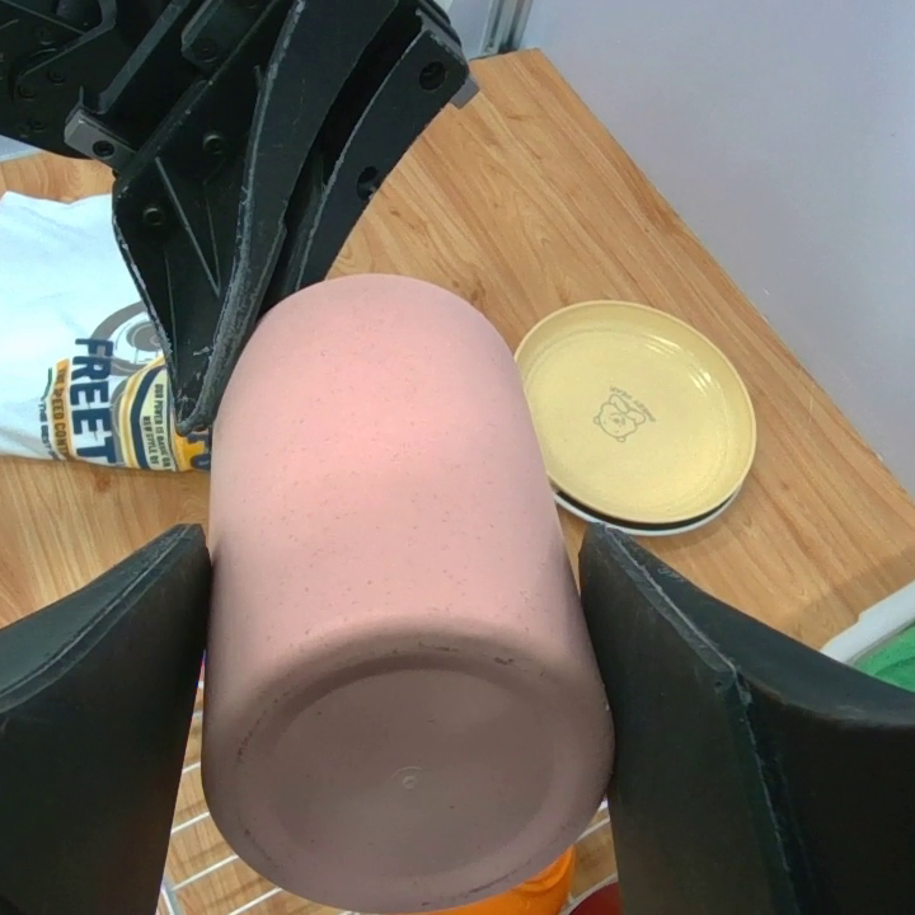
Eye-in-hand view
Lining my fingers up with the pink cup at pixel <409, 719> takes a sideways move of 3 millimetres right.
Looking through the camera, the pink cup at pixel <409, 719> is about 121 millimetres away.
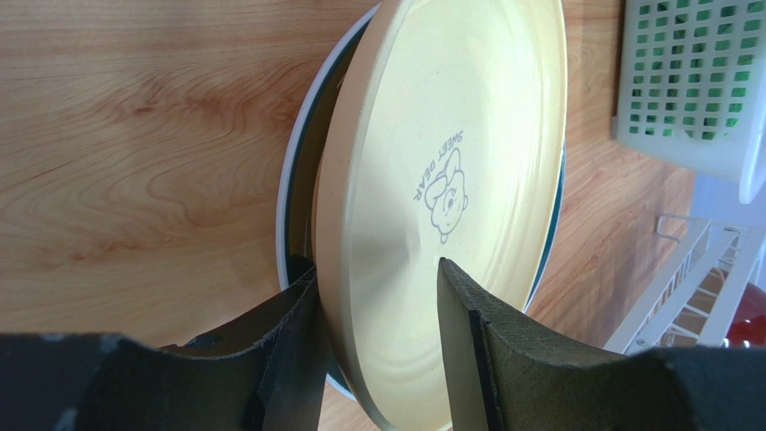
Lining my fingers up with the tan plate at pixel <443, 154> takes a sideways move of 23 millimetres right.
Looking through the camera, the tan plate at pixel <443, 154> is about 165 millimetres away.
